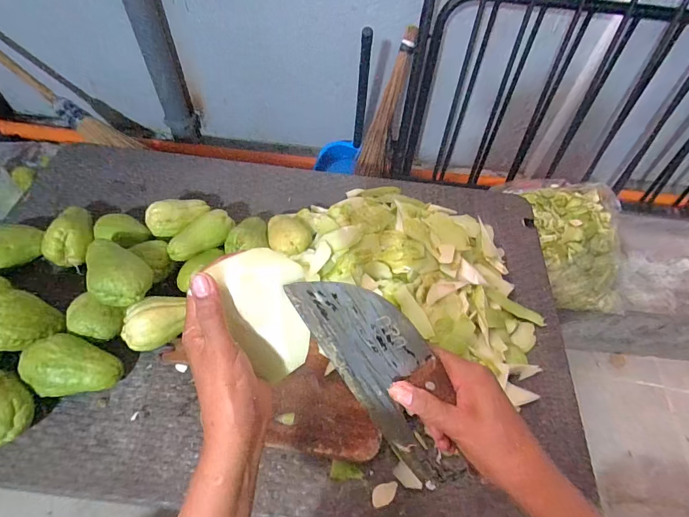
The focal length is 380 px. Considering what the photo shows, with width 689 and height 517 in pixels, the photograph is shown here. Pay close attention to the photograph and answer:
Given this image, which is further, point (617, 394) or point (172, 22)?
point (617, 394)

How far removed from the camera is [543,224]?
1.20m

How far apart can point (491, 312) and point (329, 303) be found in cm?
52.9

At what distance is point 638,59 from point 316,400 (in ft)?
4.14

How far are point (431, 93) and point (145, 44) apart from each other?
96.5 centimetres

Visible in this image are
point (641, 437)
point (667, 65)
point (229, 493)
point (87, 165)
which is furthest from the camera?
point (641, 437)

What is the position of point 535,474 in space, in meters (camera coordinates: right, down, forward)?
(0.130, 0.146, 0.259)

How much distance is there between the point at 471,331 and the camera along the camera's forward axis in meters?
0.70

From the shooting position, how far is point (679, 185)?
1.50 metres

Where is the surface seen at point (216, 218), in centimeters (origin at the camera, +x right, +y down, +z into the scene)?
(-25.5, -8.0, 75.7)

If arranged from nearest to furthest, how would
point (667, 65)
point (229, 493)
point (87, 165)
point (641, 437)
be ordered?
point (229, 493) → point (87, 165) → point (667, 65) → point (641, 437)

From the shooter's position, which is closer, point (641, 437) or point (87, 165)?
point (87, 165)

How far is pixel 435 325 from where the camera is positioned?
0.68 meters

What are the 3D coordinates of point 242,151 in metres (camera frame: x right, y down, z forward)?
(-0.424, -0.443, 1.582)

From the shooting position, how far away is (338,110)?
143.2 centimetres

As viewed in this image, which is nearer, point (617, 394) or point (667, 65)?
point (667, 65)

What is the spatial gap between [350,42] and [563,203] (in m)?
0.88

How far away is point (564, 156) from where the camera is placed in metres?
1.30

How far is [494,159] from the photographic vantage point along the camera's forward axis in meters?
1.52

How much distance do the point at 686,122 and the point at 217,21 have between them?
159.2cm

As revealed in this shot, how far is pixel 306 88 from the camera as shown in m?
1.42

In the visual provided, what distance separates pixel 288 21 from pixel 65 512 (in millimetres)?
1654

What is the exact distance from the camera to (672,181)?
1.54 meters
